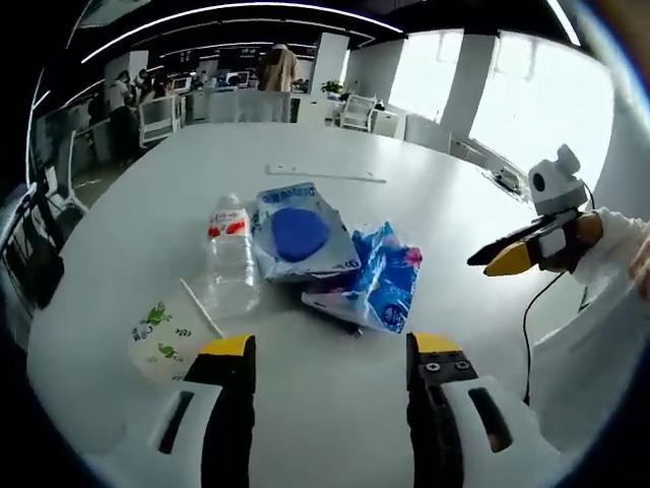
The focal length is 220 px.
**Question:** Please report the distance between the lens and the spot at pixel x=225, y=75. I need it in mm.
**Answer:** about 2154 mm

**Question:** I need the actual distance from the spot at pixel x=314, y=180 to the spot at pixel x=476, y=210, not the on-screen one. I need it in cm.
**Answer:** about 50.2 cm

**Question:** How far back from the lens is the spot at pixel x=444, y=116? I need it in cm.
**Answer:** about 248.2 cm

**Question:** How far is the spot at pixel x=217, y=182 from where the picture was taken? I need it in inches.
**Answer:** about 15.0 in

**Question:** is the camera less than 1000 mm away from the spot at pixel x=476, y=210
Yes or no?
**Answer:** yes

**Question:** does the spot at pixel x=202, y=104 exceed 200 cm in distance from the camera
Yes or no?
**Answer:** yes

